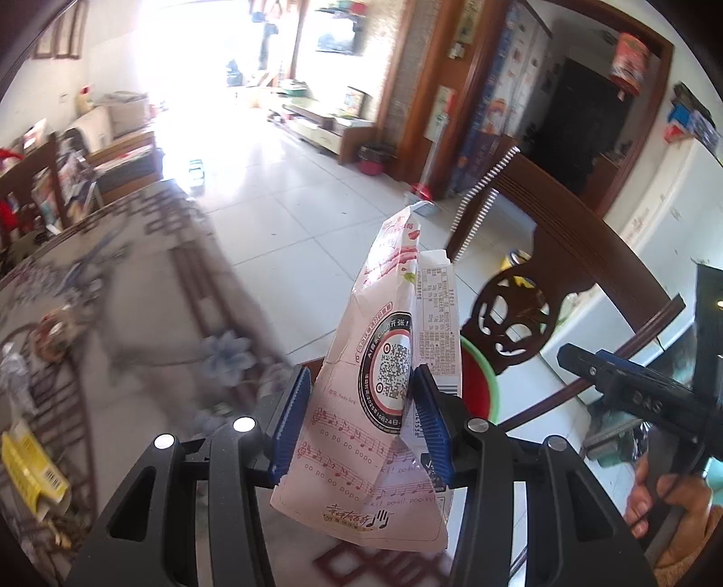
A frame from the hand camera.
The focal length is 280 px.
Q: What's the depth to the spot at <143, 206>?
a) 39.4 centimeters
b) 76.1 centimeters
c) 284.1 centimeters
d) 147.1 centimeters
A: a
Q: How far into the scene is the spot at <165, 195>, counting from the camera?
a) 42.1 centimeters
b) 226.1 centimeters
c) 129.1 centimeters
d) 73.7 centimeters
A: a
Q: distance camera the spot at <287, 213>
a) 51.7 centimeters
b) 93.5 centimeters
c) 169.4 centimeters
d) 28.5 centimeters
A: c
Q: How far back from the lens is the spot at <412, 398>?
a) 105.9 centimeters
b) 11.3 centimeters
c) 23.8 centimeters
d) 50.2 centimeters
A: b
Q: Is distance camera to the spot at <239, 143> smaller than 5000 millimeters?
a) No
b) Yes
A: b
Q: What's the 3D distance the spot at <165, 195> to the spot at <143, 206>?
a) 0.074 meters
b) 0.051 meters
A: b
